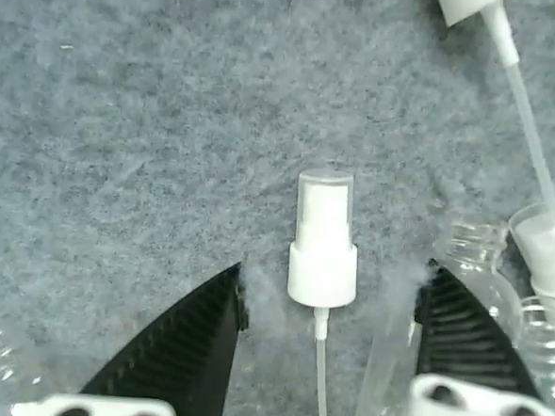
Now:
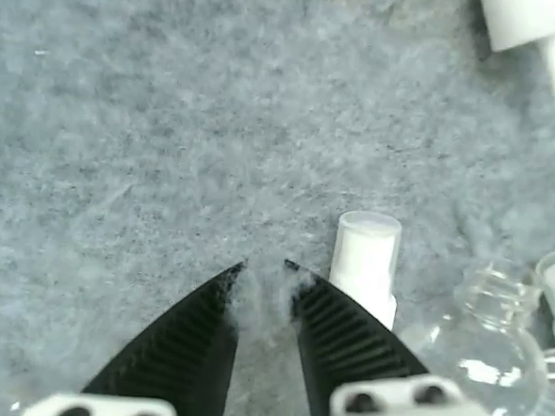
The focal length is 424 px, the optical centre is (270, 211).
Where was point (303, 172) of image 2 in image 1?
[294, 144]
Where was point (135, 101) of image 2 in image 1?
[146, 86]
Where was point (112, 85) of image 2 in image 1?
[127, 73]
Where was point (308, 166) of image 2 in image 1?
[298, 138]
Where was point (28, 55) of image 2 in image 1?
[56, 50]
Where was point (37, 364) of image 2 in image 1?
[56, 340]
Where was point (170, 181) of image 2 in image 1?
[178, 157]
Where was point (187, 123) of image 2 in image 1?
[192, 104]
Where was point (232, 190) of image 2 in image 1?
[233, 163]
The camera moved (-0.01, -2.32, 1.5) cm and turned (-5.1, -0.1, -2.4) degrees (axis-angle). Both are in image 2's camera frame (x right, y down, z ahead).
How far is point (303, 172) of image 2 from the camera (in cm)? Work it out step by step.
Match in image 1: (294, 144)
Lens distortion: small
Without the rotation = (294, 144) rotated by (5.1, 0.1, 2.4) degrees = (299, 106)
Disparity in y = 106 − 172 = -66 px
Pixels from centre = 106 − 211 = -105 px
Depth = (focal length × move down − pixels from centre × move ahead) ÷ disparity = (424 × (-2.32) − (-105) × 1.5) ÷ (-66) = (-983.68 − (-157.5)) ÷ (-66) = -826.18 ÷ (-66) = 12.5 cm
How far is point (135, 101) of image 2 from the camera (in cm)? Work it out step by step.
Match in image 1: (146, 86)
Lens distortion: small
Without the rotation = (146, 86) rotated by (5.1, 0.1, 2.4) degrees = (149, 39)
Disparity in y = 39 − 101 = -62 px
Pixels from centre = 39 − 211 = -172 px
Depth = (focal length × move down − pixels from centre × move ahead) ÷ disparity = (424 × (-2.32) − (-172) × 1.5) ÷ (-62) = (-983.68 − (-258)) ÷ (-62) = -725.68 ÷ (-62) = 11.7 cm
